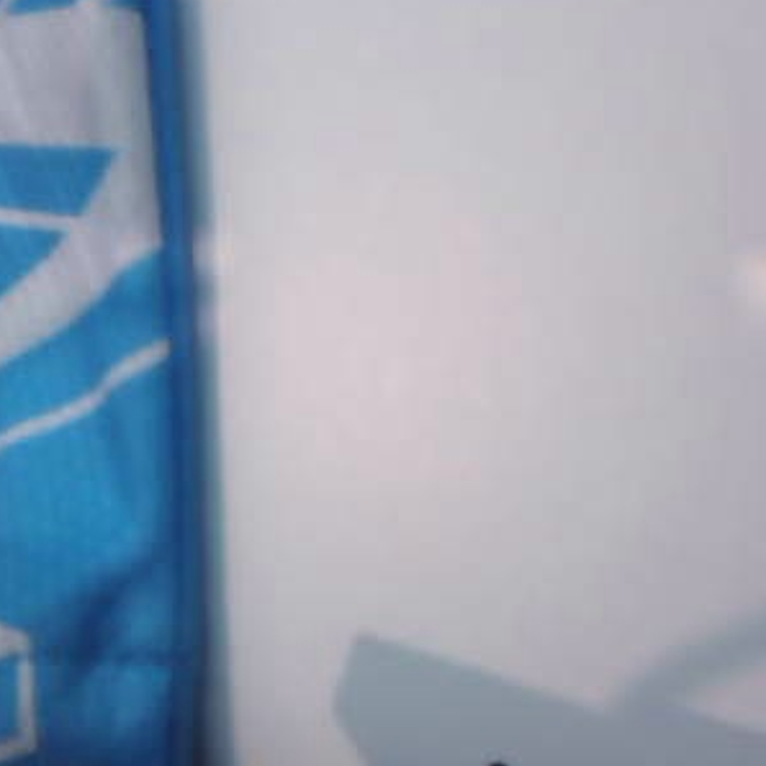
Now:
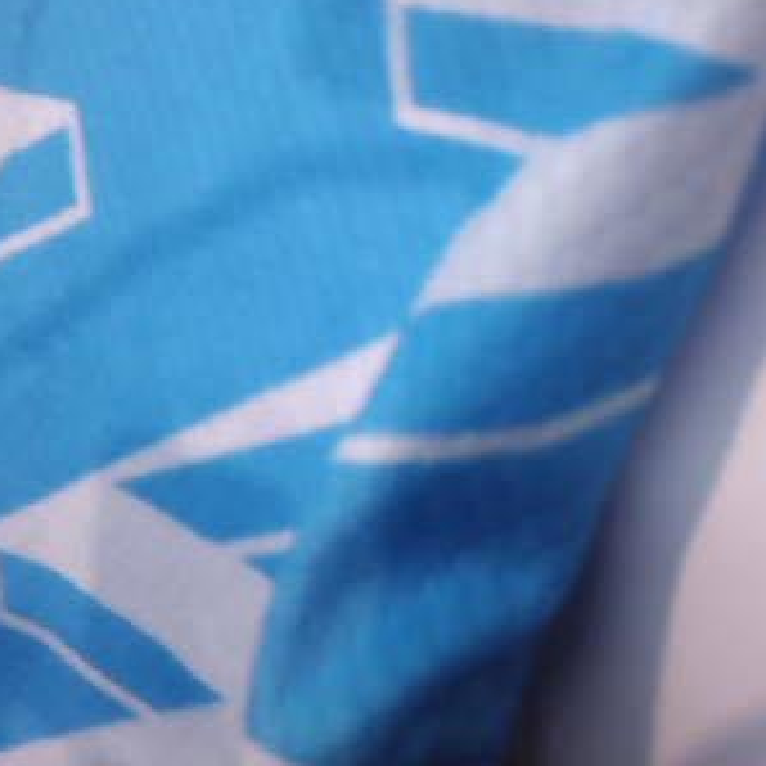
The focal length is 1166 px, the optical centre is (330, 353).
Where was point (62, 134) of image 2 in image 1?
out of view
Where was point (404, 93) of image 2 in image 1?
out of view
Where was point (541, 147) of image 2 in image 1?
out of view
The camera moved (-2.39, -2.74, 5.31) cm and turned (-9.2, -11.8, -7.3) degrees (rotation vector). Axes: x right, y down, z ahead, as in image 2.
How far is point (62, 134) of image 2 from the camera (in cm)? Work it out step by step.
Same point in image 1: out of view, so can't triangulate
Depth by eye: about 12.6 cm
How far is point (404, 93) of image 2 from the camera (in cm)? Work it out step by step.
Same point in image 1: out of view, so can't triangulate
Depth by eye: about 9.9 cm
